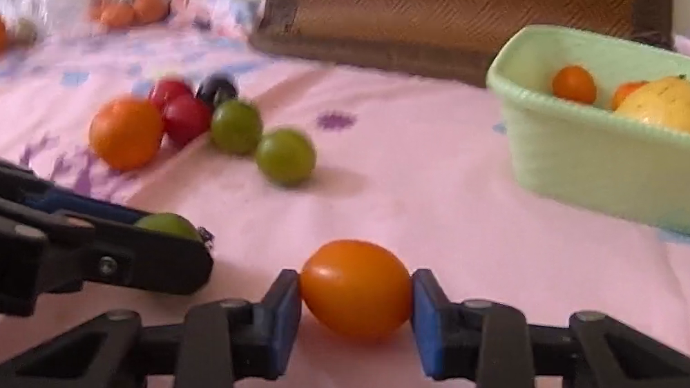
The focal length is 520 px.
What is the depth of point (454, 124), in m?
0.312
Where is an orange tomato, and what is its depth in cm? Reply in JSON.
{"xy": [356, 299], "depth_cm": 13.3}
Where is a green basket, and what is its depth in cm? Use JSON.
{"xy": [641, 180], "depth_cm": 20.3}
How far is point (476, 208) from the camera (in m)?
0.229
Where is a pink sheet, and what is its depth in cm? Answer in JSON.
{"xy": [434, 173], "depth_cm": 25.5}
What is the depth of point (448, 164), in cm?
26.4
